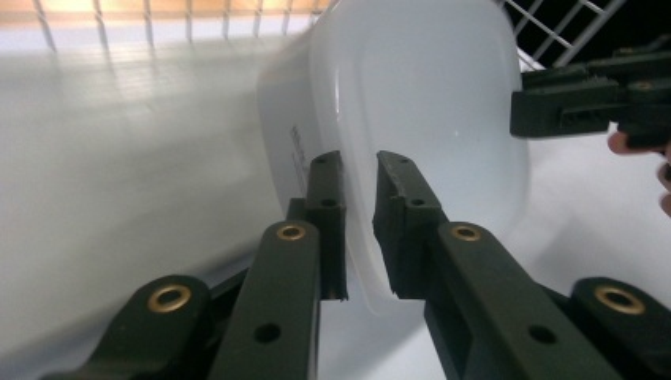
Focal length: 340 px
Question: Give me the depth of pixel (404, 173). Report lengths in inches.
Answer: 3.9 inches

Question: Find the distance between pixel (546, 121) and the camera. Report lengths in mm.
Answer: 165 millimetres

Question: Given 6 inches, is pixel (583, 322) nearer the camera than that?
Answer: Yes

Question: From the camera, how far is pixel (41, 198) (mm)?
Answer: 138 millimetres

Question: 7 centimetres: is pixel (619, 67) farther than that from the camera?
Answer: Yes

